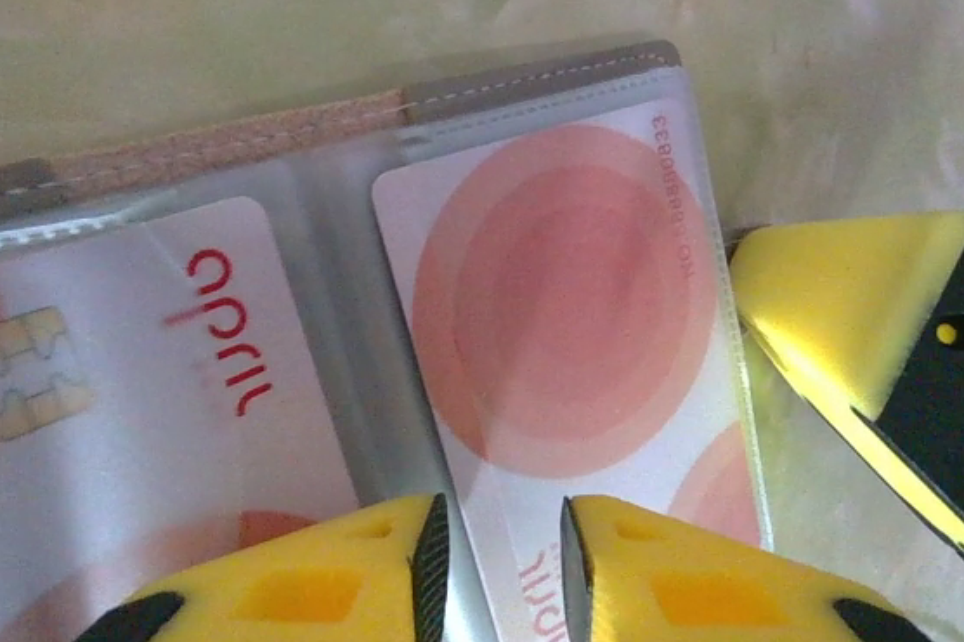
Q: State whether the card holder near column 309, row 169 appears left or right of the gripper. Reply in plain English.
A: left
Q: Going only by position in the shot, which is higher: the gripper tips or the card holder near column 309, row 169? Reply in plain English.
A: In the shot, the card holder near column 309, row 169 appears higher than the gripper tips.
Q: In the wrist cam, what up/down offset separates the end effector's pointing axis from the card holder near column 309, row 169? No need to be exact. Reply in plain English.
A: Moving 4 cm up aligns it.
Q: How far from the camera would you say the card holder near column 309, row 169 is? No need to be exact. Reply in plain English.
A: 8 cm from the camera.
